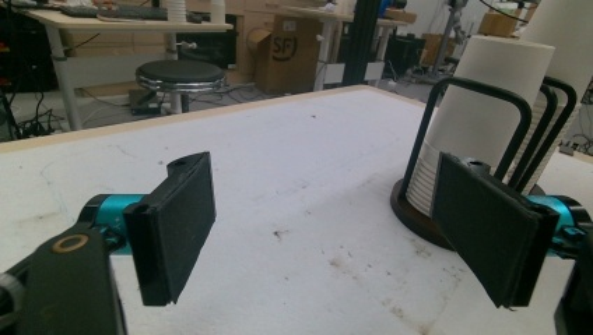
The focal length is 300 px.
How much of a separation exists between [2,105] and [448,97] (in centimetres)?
167.7

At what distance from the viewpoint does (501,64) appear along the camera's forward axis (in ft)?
0.680

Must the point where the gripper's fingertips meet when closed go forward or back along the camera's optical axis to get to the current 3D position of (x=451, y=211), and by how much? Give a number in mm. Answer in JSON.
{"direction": "back", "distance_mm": 18}

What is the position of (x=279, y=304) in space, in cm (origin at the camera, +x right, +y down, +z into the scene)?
(-1.1, 8.5, 18.7)

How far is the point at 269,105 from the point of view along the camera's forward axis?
513 millimetres

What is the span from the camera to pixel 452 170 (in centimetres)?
9.5

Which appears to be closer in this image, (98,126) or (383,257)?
(383,257)

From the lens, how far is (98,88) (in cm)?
202.4

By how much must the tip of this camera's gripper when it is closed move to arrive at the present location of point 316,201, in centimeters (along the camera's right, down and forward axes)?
(0.9, 2.5, 17.3)

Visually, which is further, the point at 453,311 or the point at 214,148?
the point at 214,148

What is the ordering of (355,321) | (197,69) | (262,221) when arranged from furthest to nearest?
1. (197,69)
2. (262,221)
3. (355,321)

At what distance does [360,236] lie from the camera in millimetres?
250

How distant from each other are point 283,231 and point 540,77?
22.1 centimetres

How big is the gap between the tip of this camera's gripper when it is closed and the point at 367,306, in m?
0.119

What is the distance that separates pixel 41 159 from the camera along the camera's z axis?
0.965 ft

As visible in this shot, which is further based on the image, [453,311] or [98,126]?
[98,126]

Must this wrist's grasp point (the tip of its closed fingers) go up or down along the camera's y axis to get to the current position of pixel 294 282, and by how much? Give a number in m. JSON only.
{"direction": "down", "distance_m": 0.070}

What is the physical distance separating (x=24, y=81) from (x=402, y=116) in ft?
7.637

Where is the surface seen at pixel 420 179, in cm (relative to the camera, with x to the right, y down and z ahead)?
(10.8, 1.0, 26.4)

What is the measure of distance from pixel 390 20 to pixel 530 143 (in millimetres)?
2424

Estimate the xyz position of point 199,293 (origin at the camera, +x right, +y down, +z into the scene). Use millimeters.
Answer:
(-60, 78, 187)

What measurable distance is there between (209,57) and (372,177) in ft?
8.790

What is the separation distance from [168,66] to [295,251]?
3.722 feet

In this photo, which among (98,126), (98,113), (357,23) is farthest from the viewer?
(98,113)

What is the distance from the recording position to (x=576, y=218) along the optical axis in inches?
2.88

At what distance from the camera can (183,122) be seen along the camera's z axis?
41.1cm

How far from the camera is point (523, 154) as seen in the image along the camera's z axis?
0.842 feet
